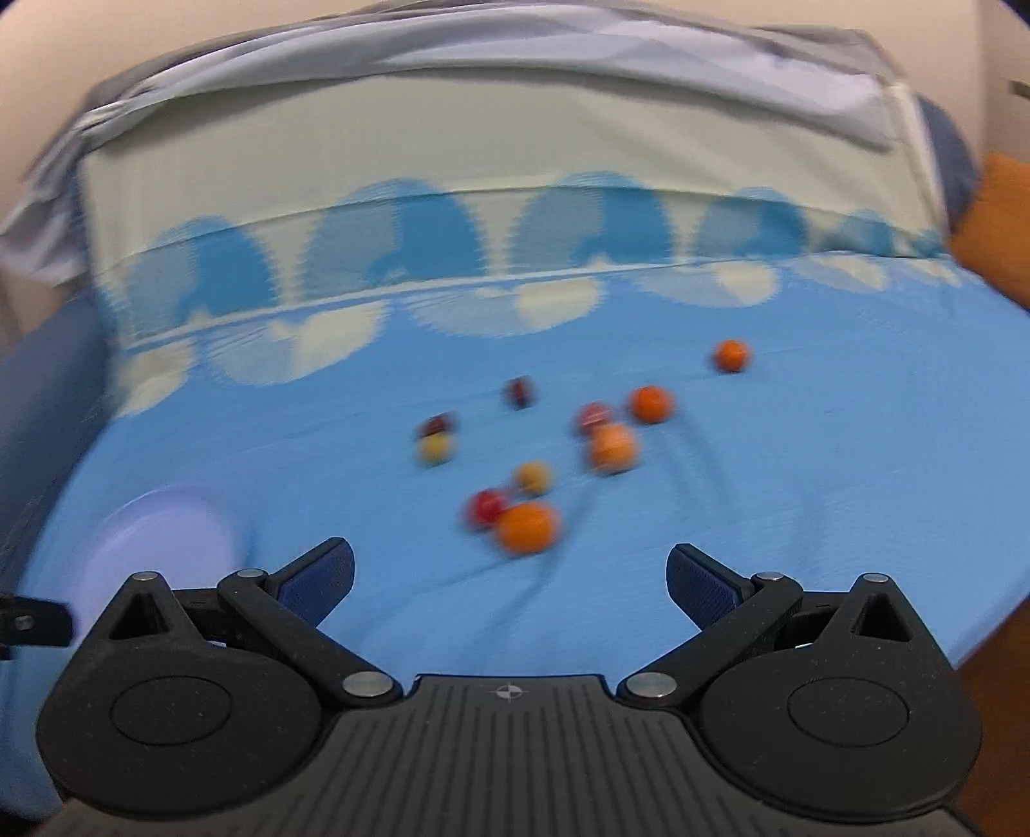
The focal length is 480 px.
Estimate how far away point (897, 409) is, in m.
0.41
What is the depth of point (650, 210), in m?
0.67
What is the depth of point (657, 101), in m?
0.58
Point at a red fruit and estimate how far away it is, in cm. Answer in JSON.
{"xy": [488, 504], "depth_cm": 33.9}
